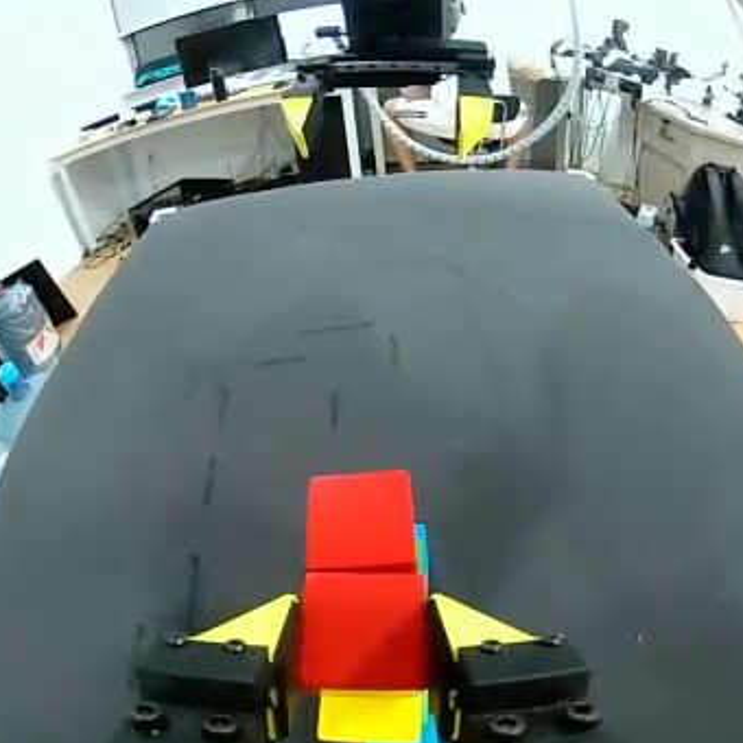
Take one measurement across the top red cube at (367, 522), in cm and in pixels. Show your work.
Actual span ≈ 3.0 cm
Edges: (307, 522), (414, 522)
Span in the image = 414 − 307 = 107 px
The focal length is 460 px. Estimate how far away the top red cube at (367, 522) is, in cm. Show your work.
Distance = focal length × actual span ÷ span in the image = 460 × 3.0 ÷ 107 = 12.9 cm
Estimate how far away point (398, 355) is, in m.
0.349
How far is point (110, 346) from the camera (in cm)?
40.7
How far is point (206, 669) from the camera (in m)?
0.071
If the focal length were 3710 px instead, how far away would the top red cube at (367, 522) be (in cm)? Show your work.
Distance = focal length × actual span ÷ span in the image = 3710 × 3.0 ÷ 107 = 104.0 cm
